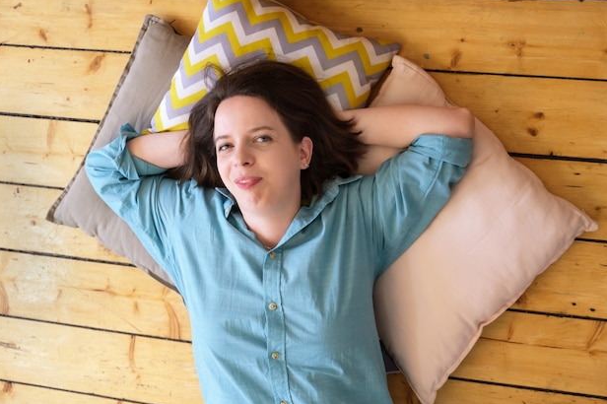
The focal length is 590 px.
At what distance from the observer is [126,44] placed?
1.68 meters

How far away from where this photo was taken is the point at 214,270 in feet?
4.55

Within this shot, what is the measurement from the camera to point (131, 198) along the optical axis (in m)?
1.48

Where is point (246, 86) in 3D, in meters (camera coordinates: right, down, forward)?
(-0.13, -0.27, 1.35)

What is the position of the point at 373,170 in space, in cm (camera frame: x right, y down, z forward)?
(17, -8, 146)

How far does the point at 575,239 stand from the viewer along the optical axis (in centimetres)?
147

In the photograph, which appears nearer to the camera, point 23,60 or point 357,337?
point 357,337

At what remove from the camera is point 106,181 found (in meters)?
1.49

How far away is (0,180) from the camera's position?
1.77m

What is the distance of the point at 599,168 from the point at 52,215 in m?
1.43

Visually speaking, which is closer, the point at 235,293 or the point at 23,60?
the point at 235,293

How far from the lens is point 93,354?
5.65 feet

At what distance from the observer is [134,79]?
1594 millimetres

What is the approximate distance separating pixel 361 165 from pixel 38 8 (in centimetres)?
108

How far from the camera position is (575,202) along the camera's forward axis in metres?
1.46

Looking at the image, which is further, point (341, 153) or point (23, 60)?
point (23, 60)

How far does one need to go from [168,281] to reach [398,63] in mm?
829

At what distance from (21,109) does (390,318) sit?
1234mm

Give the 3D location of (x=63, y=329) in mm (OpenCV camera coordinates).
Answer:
(-710, 377, 1738)

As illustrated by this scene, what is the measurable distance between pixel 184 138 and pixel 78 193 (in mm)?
363

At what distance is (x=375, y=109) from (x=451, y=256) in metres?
0.39
